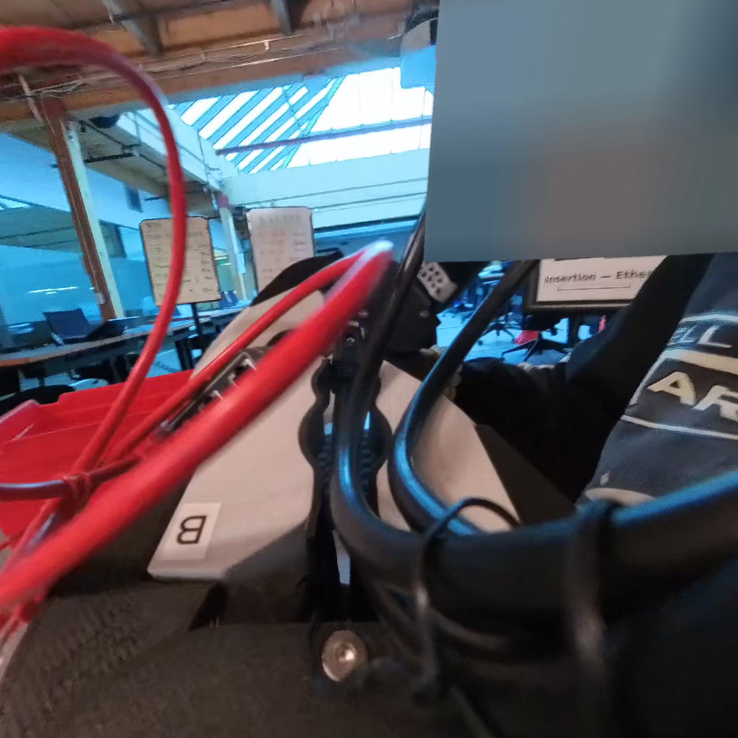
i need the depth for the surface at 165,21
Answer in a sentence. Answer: As far as I can tell, the surface at 165,21 is 12 feet from the camera.
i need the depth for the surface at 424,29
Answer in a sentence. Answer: As far as I can tell, the surface at 424,29 is 10 feet from the camera.
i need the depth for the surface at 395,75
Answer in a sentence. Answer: As far as I can tell, the surface at 395,75 is 17 feet from the camera.
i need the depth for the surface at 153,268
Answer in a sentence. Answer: As far as I can tell, the surface at 153,268 is 5 feet from the camera.
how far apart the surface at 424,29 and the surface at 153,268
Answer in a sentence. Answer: The estimated distance from the surface at 153,268 to the surface at 424,29 is 10 feet.
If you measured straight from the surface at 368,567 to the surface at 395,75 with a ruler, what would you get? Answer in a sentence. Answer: The surface at 395,75 lies at a distance from the surface at 368,567 of about 20 feet.
